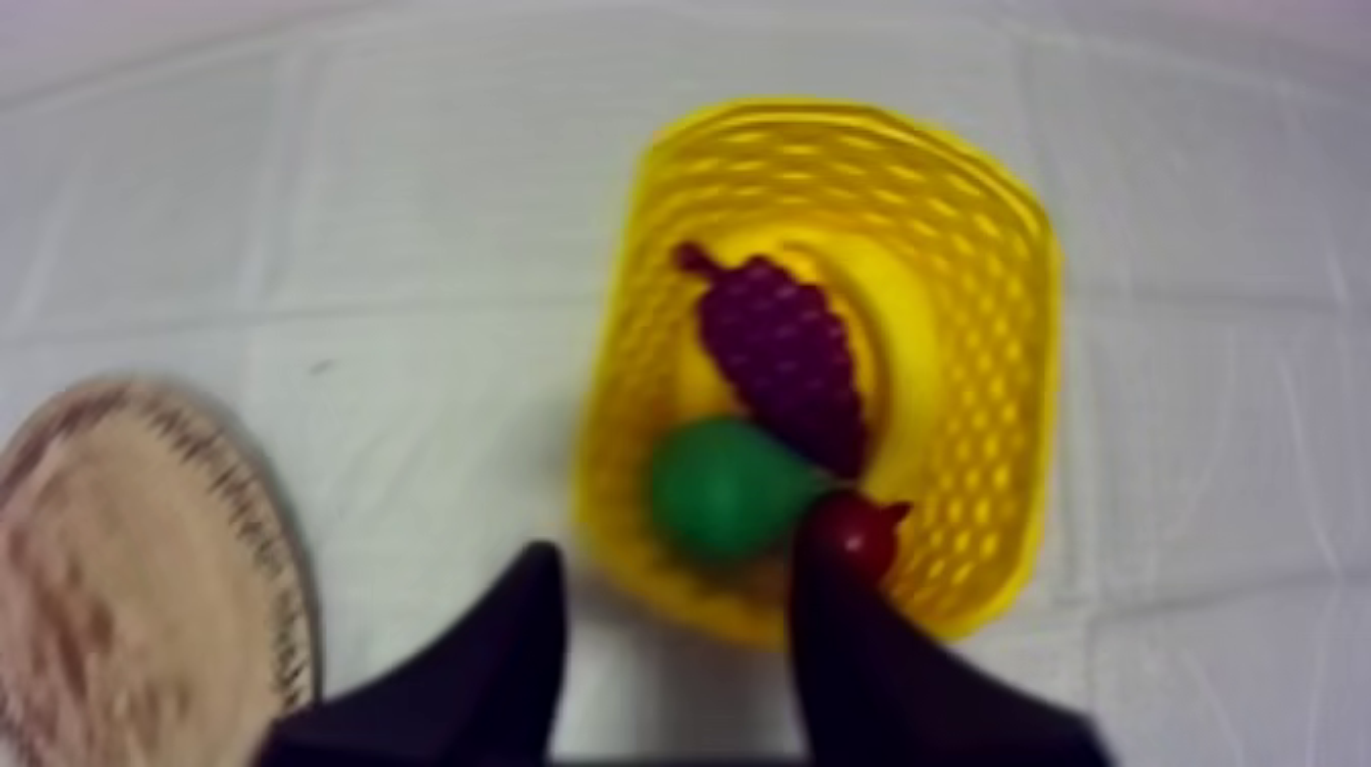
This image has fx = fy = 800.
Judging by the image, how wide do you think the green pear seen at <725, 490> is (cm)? 6.4 centimetres
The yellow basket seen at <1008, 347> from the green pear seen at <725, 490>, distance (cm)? 13.9 centimetres
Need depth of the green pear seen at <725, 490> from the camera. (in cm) 31.2 centimetres
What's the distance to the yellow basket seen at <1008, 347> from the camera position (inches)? 13.0 inches
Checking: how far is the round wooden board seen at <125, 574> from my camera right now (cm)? 36.4 centimetres
